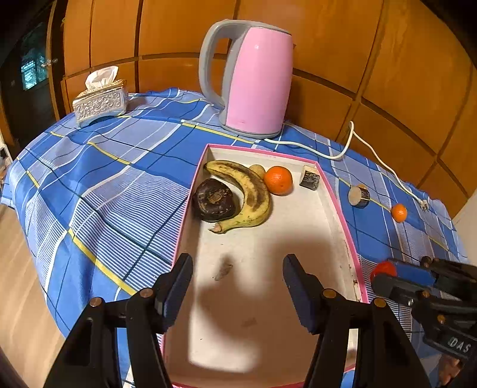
(1) Give me the width of the dark fruit @ column 212, row 200, please. (in mm) Answer in a sentence.
Solution: Measured across, the dark fruit @ column 212, row 200 comes to 45mm.
(2) Tell me the distance between the camera and the dark fruit @ column 212, row 200. (in mm) Answer in a sentence.
Solution: Measured from the camera, the dark fruit @ column 212, row 200 is 199mm away.
(3) The tray @ column 237, row 332 or the banana @ column 255, row 209: which one is nearer the camera? Answer in a sentence.
Solution: Of the tray @ column 237, row 332 and the banana @ column 255, row 209, the lower depth value goes to the tray.
(4) I want to know how far the dark fruit @ column 212, row 200 is from the banana @ column 255, row 209. (in mm) Answer in a sentence.
Solution: The dark fruit @ column 212, row 200 and the banana @ column 255, row 209 sit about 49mm from each other.
